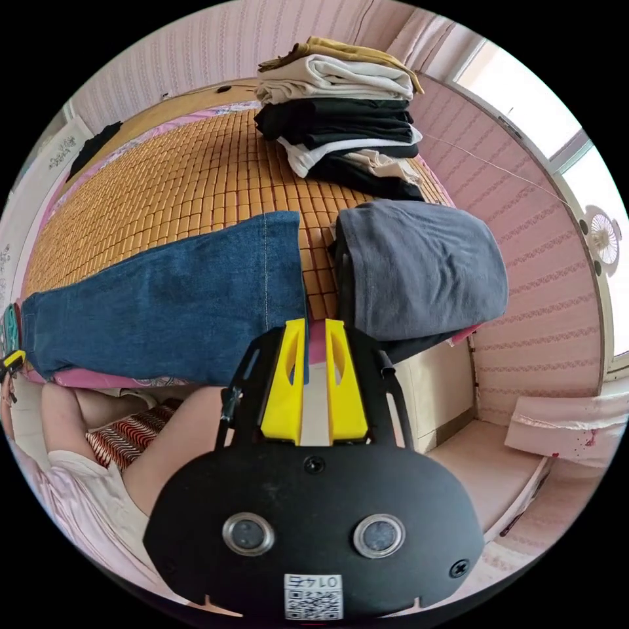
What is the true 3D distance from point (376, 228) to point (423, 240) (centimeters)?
6.6 cm.
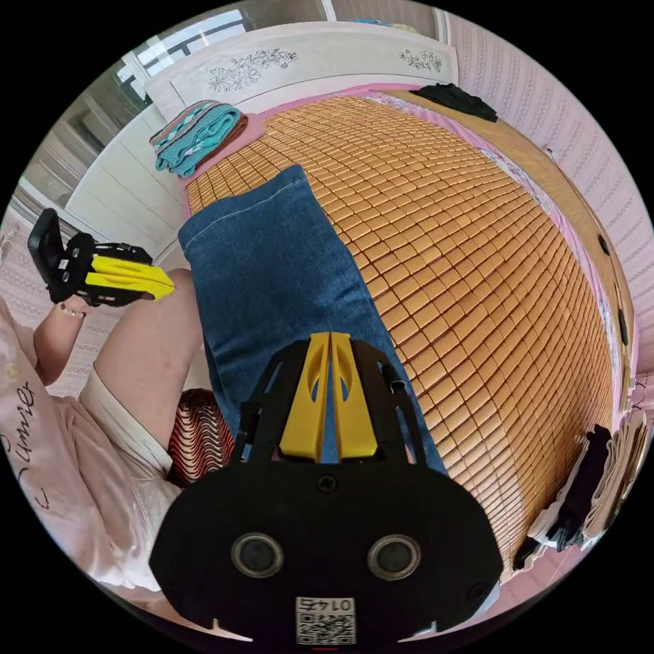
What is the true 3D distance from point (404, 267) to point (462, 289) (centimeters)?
9.2 cm.
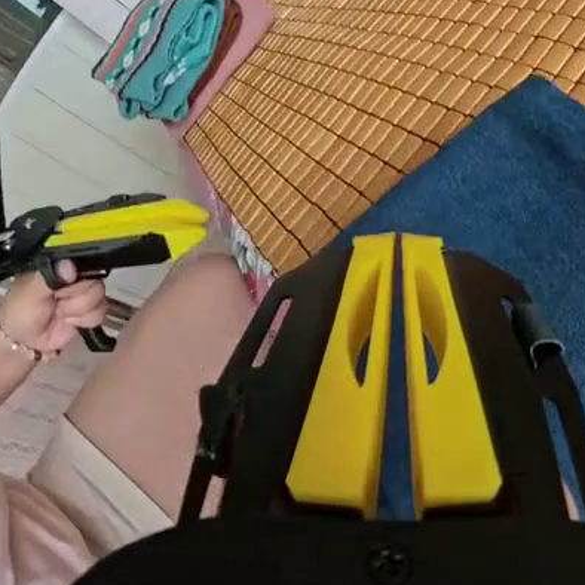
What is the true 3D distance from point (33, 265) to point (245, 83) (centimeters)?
50.7 cm.
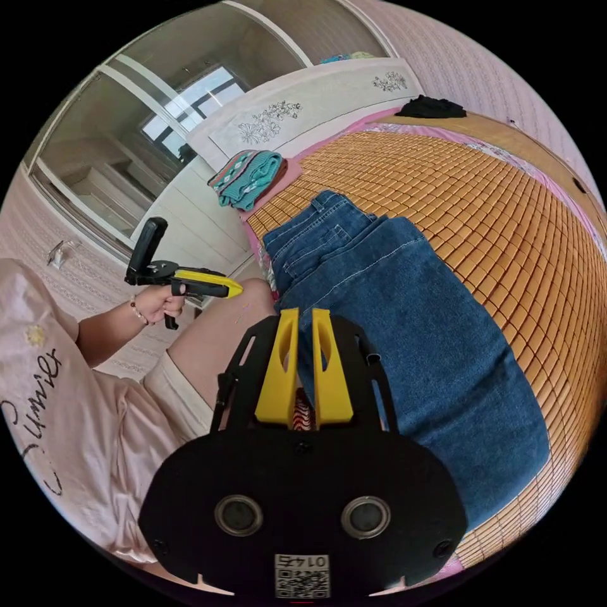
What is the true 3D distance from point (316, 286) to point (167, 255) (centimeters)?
141.0 cm.
